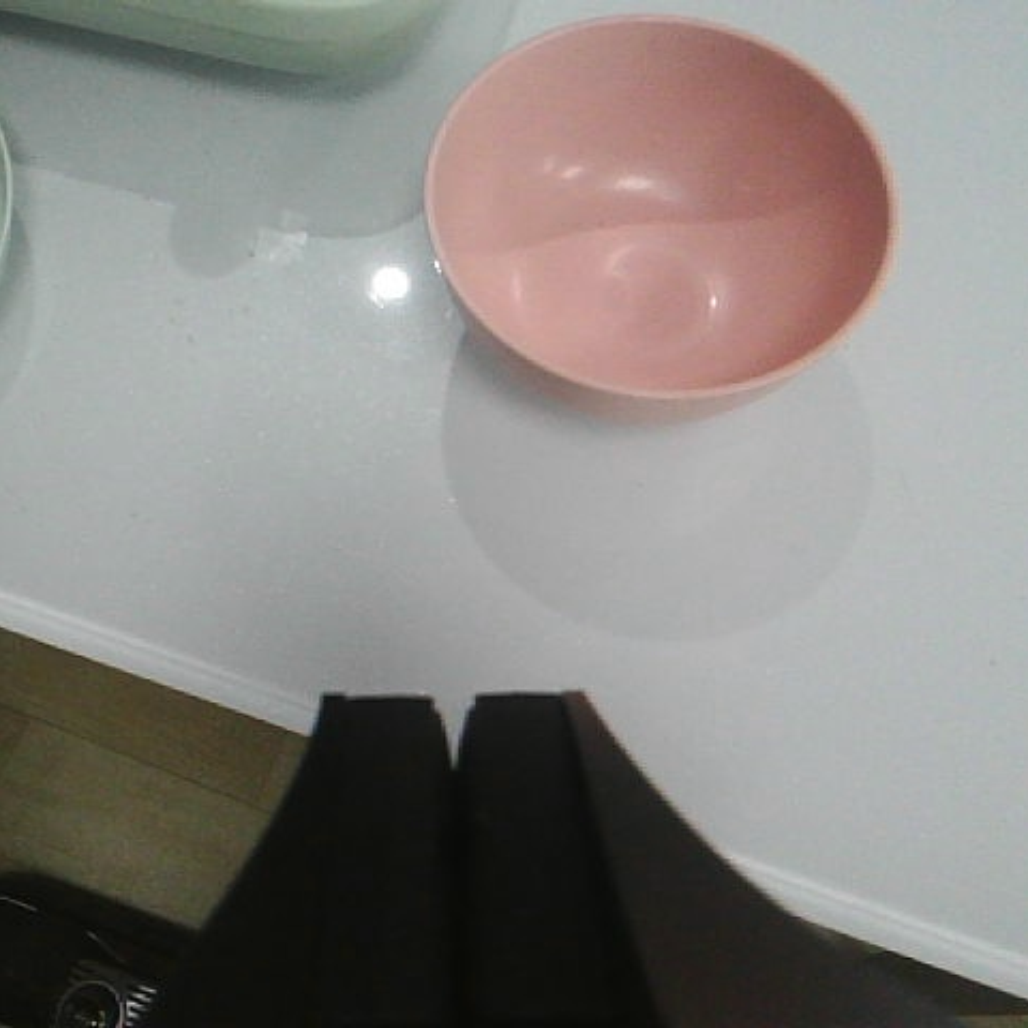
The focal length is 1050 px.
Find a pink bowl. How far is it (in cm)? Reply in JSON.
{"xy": [662, 213], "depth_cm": 35.4}
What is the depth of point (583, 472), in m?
0.341
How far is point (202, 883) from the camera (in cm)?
100.5
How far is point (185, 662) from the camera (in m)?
0.316
